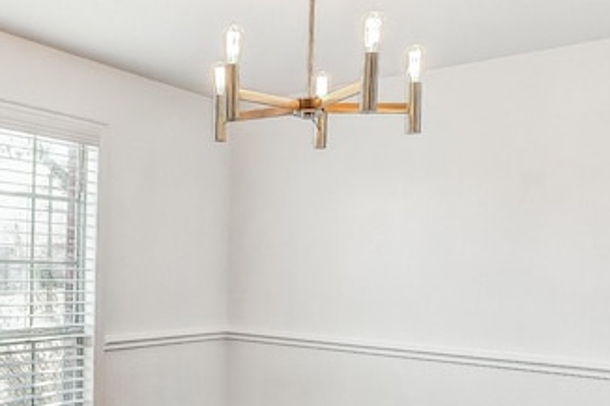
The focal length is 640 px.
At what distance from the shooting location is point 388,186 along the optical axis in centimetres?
385

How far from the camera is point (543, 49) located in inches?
136

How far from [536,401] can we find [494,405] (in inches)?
8.1

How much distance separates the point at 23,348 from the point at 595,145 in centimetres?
303

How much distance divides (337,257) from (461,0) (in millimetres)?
1730

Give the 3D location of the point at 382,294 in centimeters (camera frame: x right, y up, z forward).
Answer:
(45, -55, 382)

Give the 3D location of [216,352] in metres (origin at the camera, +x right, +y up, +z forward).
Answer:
(-0.62, -1.04, 4.31)

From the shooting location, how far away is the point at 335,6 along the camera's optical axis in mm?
2860

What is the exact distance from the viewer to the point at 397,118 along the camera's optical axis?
3846 millimetres

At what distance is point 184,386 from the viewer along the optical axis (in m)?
4.03

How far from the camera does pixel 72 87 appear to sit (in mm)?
3413

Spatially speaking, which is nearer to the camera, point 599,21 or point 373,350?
point 599,21

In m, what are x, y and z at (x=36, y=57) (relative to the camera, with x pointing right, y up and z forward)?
(-1.41, 0.76, 3.23)

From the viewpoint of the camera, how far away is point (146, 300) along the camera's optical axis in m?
3.82

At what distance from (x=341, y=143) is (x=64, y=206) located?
172 cm

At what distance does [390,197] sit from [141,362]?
5.89 feet

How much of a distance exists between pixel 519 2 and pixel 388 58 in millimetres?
851

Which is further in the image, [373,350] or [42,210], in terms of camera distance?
[373,350]

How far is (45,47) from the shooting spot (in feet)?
10.7

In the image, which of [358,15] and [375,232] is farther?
[375,232]

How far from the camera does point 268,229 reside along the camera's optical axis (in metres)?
4.31
